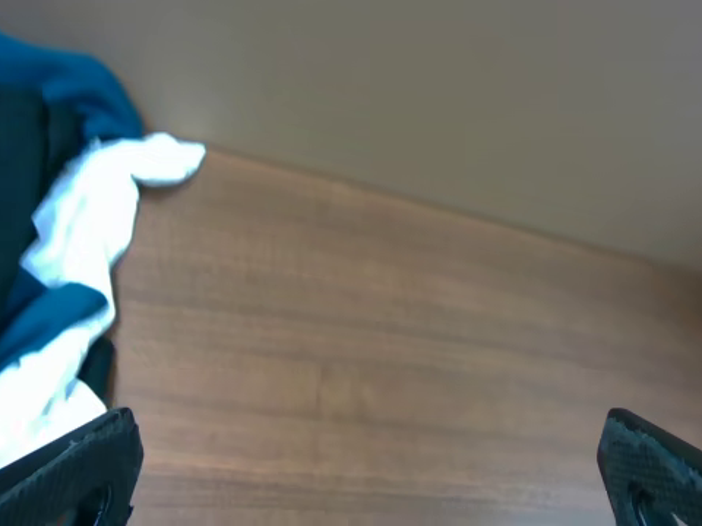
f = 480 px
how far away is the spot at (x=167, y=130) from the camera in this shot
Answer in inches.
Answer: 21.7
Let me know the depth of the spot at (x=490, y=310). Answer in inches.
Answer: 20.8
Is the spot at (x=361, y=482) at less than 18 inches from the camera?
Answer: yep
In this picture, how far from the camera is the spot at (x=230, y=66)? Answer in inches.
Answer: 19.5
